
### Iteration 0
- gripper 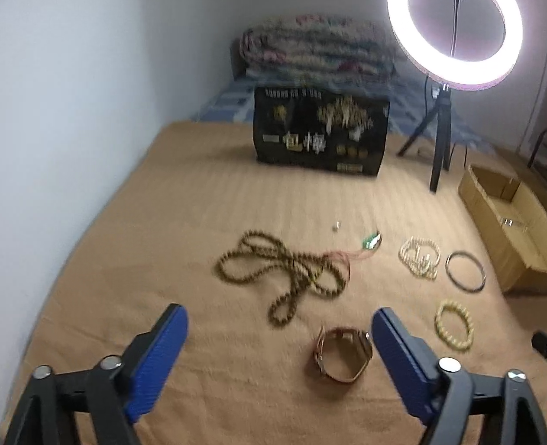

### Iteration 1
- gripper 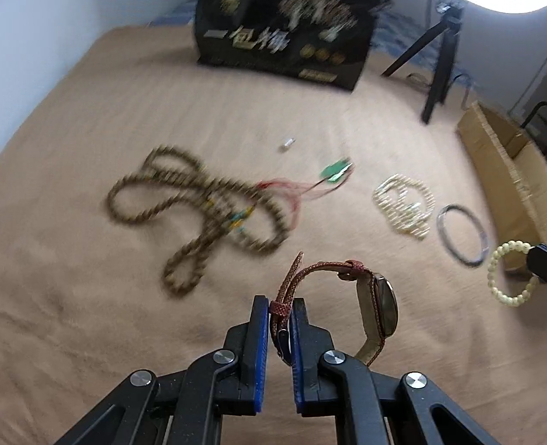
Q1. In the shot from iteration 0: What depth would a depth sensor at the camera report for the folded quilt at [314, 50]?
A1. The depth is 98.4 cm.

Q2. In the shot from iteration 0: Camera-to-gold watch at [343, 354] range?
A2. I'd estimate 23.9 cm.


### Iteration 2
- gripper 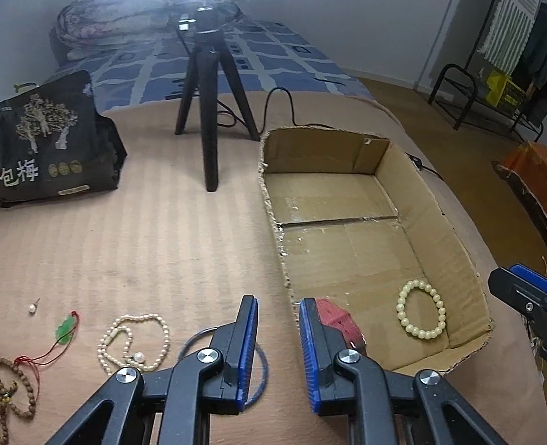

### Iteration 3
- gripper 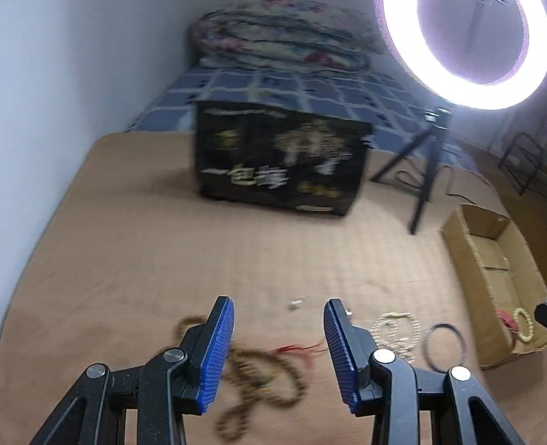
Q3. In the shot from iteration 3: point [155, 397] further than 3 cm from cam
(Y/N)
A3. Y


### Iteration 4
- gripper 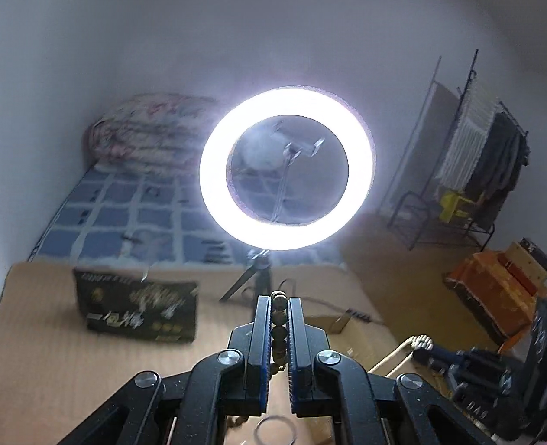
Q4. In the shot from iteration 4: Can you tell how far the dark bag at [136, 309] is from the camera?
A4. About 41.9 cm.


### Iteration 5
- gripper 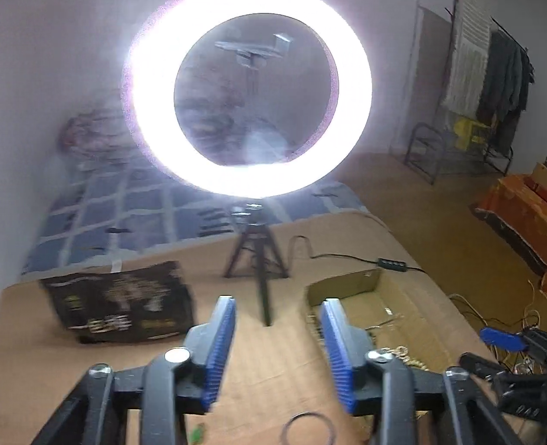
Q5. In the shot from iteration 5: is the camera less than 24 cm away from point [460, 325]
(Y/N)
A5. N

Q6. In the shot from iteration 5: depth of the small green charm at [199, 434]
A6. Looks like 26.6 cm.

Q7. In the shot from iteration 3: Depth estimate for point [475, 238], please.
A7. Maybe 39.4 cm.

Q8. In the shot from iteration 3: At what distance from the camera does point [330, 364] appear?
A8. I'd say 24.3 cm.

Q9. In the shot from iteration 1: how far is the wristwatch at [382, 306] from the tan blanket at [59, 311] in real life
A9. They're about 21.7 cm apart.

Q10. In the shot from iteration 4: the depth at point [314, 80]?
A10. That's 152.5 cm.

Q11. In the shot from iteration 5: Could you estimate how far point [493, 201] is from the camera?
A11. I'd say 122.8 cm.

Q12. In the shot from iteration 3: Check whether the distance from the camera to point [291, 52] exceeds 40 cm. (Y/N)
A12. Y

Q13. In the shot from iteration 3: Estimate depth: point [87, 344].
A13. 21.8 cm from the camera.

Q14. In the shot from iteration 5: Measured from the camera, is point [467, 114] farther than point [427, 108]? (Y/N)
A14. N

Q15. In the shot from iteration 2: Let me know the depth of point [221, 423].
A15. Roughly 15.4 cm from the viewpoint.

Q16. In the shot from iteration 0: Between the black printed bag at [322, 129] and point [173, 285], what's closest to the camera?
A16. Point [173, 285] is closer to the camera.

